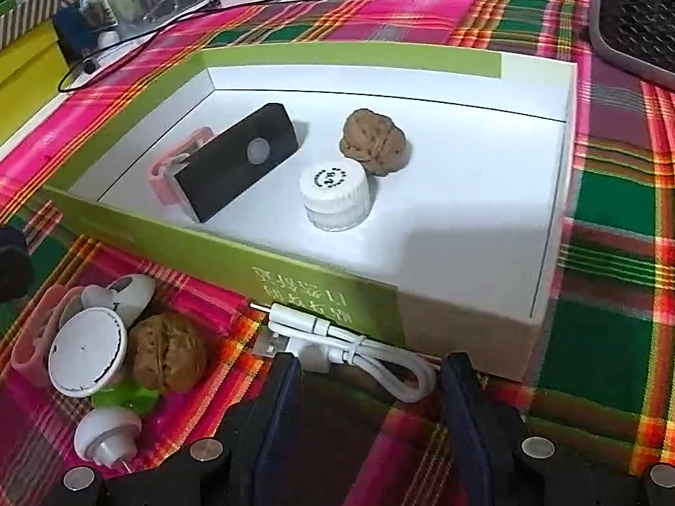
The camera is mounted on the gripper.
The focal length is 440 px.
<question>Pulled directly away from the camera, would the black block near (236, 160) lead the way ahead of the walnut near (168, 352)?
A. no
B. yes</question>
<answer>B</answer>
<question>If the goal is to get the black block near (236, 160) nearer the photo's vertical midline, should I tap its right or left side?
A. right
B. left</question>
<answer>B</answer>
<question>If a hand at the photo's centre reaches for the black block near (236, 160), does it go left or right?
A. left
B. right</question>
<answer>A</answer>
<question>If the arm must approach the white cap near (335, 195) from the side without crossing over the pink clip near (33, 341) in the image, should it come from the left or right?
A. left
B. right</question>
<answer>B</answer>
<question>Suppose the photo fades out column by column, beginning on the left. Is the pink clip near (33, 341) gone before the middle of the picture?
A. no
B. yes</question>
<answer>B</answer>
<question>Seen through the front of a slide of this image, which side holds the walnut near (168, 352), left or right?
A. right
B. left</question>
<answer>B</answer>
